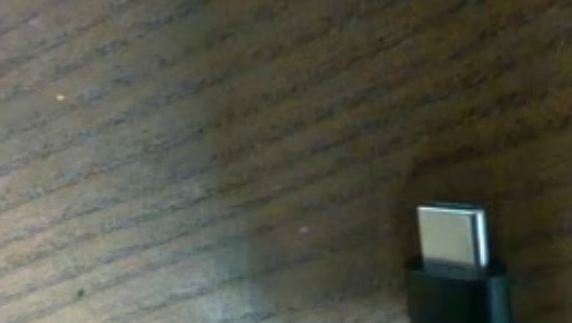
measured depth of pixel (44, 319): 103 mm
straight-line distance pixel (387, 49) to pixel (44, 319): 62 mm
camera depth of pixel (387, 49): 75 mm
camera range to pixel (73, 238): 96 mm
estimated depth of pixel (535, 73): 71 mm
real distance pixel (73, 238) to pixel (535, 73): 62 mm
